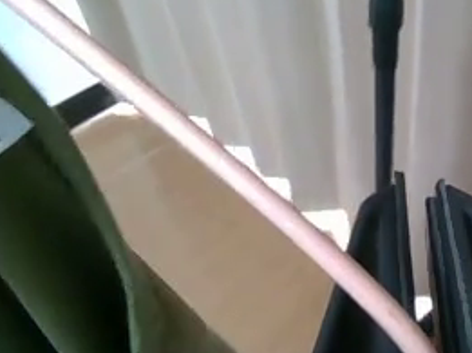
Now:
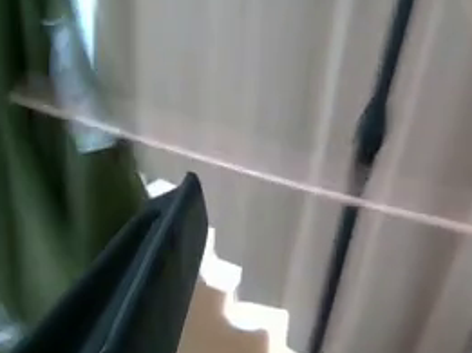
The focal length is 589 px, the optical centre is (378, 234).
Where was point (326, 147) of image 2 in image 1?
[341, 39]
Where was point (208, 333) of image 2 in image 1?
[277, 253]
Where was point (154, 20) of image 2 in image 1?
out of view
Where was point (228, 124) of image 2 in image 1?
[234, 39]
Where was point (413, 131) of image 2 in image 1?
out of view
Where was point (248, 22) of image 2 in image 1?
out of view
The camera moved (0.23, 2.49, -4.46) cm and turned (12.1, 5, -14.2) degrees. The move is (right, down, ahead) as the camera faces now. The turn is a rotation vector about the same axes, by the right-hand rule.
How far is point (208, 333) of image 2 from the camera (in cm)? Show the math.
In image 1: (277, 253)
Lens distortion: small
Corrected for the turn = (277, 253) rotated by (-12.1, -5, 14.2) degrees = (203, 347)
Shift in y = 347 - 333 = 14 px
Pixels from centre = 347 - 234 = 113 px
Depth = (focal length * move down - pixels from centre * move ahead) / shift = (589 * 2.49 - 113 * (-4.46)) / 14 = (1466.61 - (-503.98)) / 14 = 1970.59 / 14 = 140.8 cm
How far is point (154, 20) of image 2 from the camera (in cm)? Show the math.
In image 1: out of view, so can't triangulate
Depth by eye ≈ 145.4 cm
